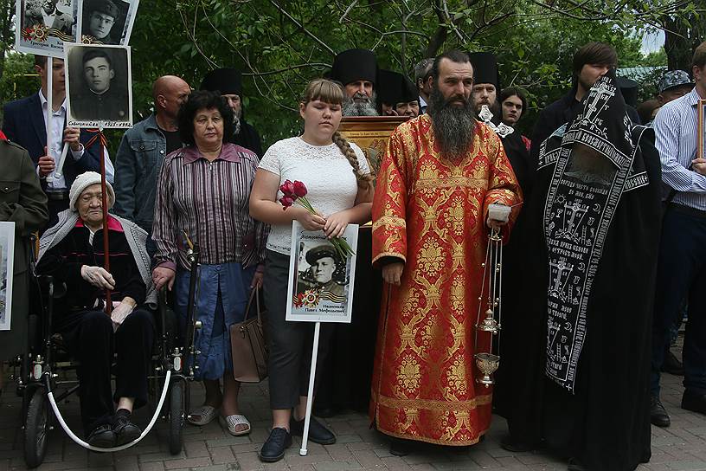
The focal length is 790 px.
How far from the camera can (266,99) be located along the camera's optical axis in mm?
6992

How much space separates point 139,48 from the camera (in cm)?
687

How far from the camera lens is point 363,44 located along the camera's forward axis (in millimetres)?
7230

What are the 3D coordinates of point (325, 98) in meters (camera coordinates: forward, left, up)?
(4.25, 0.15, 0.74)

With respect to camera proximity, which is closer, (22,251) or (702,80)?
(22,251)

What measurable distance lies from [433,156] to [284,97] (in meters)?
3.35

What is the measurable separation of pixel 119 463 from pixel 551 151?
9.33 feet

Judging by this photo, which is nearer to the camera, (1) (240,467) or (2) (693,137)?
(1) (240,467)

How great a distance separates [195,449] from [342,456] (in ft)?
2.67

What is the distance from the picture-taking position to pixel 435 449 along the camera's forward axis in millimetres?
4402

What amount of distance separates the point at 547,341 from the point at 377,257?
1.04 metres

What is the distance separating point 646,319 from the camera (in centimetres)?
403

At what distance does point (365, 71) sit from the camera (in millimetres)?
5496

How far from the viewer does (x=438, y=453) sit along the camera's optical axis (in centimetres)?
437

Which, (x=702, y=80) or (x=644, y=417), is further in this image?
(x=702, y=80)

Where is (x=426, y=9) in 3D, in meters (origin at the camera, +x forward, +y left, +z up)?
(7.05, -0.66, 2.03)

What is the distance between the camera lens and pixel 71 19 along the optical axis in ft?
15.0

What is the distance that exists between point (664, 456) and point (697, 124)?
2.07 meters

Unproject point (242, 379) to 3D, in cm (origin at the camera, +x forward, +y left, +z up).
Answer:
(451, 63, -83)

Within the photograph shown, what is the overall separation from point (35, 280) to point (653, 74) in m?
14.4

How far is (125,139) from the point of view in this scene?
206 inches
